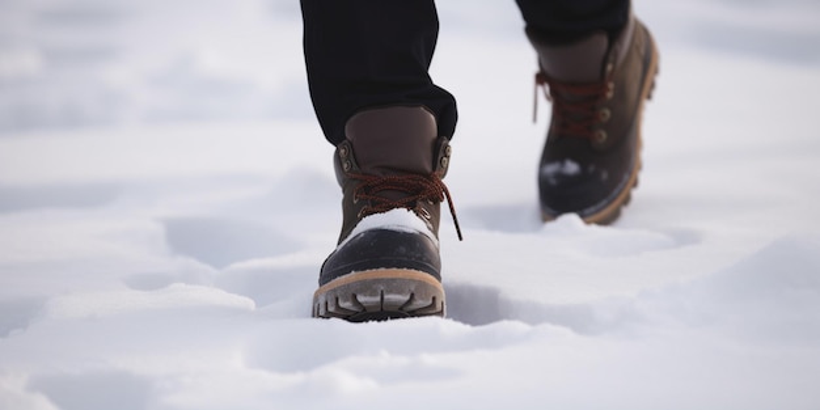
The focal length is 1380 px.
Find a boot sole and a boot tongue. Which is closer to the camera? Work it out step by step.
Boot sole: pixel (633, 176), depth: about 158.9 cm
Boot tongue: pixel (393, 140), depth: about 121.3 cm
Comparison: 121.3 < 158.9
Closer: boot tongue
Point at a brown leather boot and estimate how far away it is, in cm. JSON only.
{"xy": [387, 219], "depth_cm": 117.8}
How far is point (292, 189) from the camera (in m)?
1.672
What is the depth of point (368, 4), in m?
1.204
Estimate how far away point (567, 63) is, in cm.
152.7
